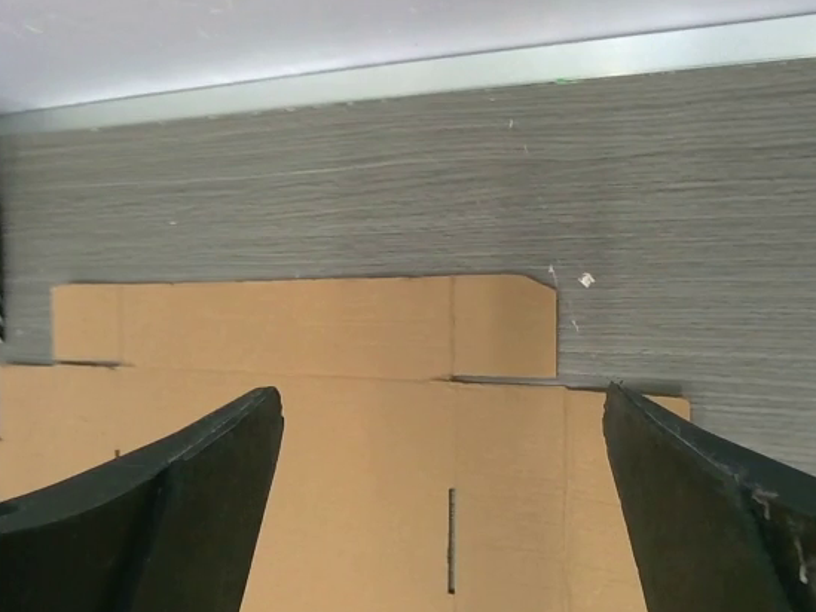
Prompt: Give the along-axis distance from the fingertip plane to the thin slit at <451, 539>.
Response: 3.7 centimetres

